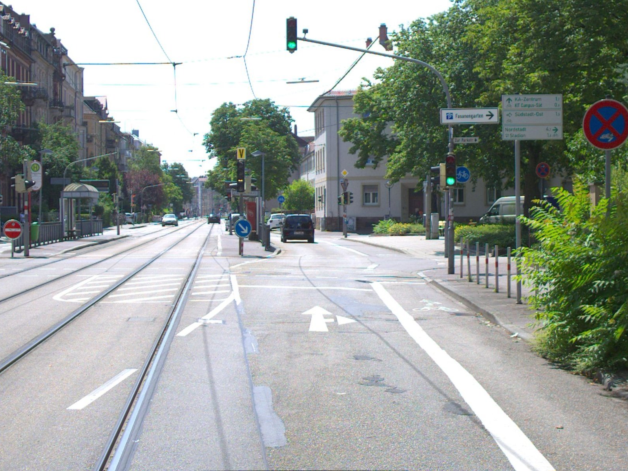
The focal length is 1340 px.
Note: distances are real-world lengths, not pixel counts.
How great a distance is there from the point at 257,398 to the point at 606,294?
16.3 feet

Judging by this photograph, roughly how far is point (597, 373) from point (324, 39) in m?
22.0

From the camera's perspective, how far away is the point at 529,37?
44.3m

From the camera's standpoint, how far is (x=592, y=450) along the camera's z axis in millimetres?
9163

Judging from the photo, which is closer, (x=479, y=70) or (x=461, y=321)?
(x=461, y=321)

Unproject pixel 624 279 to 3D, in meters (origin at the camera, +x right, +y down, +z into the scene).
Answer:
(3.21, 0.45, 13.96)

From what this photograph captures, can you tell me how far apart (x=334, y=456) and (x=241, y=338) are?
7.80 metres

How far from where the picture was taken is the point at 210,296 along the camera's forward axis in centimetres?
2424

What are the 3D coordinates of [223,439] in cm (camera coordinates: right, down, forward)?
(-61, 136, 901)

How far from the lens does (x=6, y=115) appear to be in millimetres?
79695

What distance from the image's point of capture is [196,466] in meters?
8.17

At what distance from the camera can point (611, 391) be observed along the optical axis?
1267cm

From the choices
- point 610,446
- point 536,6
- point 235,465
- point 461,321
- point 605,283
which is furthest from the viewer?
point 536,6

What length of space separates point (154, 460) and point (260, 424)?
1672mm

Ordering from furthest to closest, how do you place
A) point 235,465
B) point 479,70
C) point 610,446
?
1. point 479,70
2. point 610,446
3. point 235,465

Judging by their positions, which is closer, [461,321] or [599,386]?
[599,386]

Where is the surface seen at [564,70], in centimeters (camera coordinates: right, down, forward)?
(760, -498, 4091)

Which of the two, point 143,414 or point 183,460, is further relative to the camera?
point 143,414

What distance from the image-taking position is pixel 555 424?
10.3 meters

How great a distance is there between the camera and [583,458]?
8861mm

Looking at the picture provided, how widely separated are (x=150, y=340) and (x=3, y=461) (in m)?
7.68

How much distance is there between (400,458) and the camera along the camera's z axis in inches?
338

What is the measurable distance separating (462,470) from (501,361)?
6.65 m
